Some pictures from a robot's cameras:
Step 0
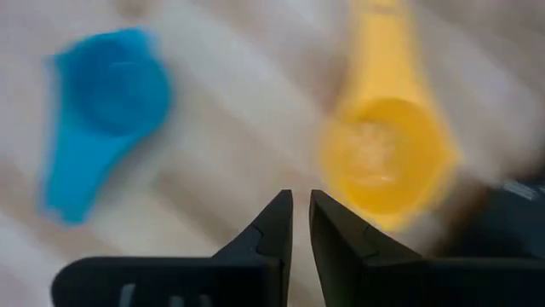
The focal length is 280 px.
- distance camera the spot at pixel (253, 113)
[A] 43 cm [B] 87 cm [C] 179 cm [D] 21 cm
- [D]
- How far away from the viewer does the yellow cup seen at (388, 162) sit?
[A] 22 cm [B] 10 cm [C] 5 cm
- [A]
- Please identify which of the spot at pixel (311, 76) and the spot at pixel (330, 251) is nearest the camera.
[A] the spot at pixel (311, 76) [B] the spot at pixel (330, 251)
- [B]
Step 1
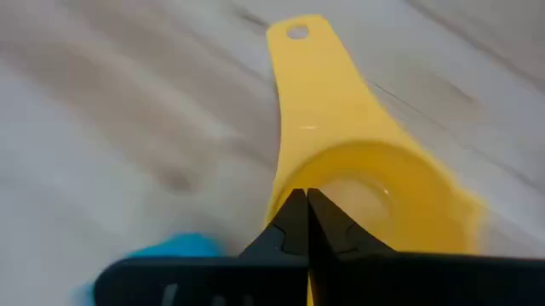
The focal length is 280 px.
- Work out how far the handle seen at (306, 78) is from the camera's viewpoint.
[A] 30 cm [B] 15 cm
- [B]
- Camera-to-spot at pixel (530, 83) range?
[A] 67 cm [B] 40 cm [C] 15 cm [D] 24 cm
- [C]
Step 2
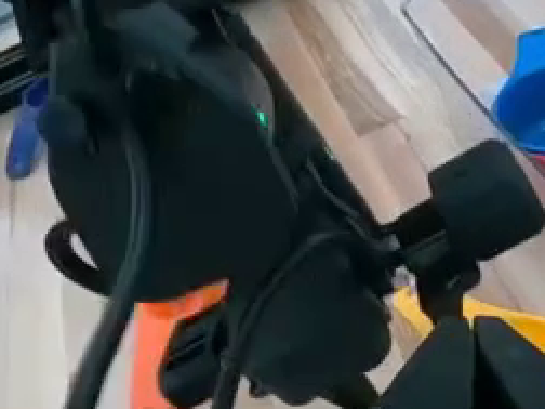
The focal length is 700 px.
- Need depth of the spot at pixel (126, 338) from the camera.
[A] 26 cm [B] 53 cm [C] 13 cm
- [B]
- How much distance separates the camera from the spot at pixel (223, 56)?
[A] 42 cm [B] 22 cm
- [B]
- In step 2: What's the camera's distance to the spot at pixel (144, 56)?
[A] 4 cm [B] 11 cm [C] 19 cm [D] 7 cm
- [C]
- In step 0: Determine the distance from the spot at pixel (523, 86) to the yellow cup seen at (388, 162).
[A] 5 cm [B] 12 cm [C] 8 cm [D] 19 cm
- [B]
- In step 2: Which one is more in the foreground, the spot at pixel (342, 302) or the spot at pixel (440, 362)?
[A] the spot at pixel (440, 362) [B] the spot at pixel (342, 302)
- [A]
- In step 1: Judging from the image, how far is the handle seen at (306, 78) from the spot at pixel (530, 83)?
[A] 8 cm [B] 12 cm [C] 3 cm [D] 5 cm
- [B]
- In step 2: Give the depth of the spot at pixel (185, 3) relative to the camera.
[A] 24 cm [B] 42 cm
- [A]
